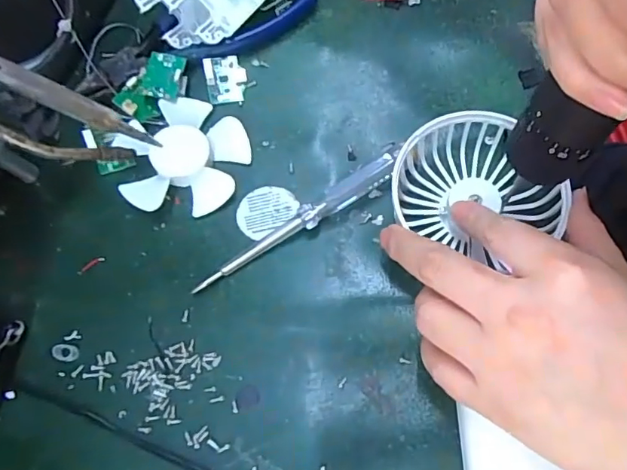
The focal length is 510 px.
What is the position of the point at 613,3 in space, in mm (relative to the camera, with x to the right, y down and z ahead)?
(84, -65, 136)

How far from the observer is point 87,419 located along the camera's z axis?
0.844ft

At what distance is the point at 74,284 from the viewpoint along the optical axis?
281 mm

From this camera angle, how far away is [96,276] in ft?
0.927

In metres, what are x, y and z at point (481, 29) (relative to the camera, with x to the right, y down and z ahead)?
(0.110, -0.135, 0.327)

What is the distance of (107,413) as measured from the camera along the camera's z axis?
0.844ft

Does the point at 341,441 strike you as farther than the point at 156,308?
No

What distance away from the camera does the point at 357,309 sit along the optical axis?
262mm

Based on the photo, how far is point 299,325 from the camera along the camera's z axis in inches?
10.31

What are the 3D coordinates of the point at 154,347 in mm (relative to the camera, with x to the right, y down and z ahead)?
(-78, 56, 266)

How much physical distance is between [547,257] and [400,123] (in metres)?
0.144

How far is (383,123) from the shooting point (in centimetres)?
30.7

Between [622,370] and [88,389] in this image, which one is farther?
[88,389]

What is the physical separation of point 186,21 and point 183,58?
0.028 m

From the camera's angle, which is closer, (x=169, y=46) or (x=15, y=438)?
(x=15, y=438)

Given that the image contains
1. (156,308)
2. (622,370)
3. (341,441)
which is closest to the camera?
(622,370)

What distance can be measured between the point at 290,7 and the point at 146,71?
9.8 cm

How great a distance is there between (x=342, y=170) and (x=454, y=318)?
0.405 feet

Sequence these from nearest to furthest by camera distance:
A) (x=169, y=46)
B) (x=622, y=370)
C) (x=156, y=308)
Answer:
(x=622, y=370) < (x=156, y=308) < (x=169, y=46)

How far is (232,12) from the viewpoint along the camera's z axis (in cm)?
32.4

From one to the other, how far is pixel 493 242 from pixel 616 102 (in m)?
0.077

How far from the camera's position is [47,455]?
0.832 feet

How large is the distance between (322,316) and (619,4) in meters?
0.184
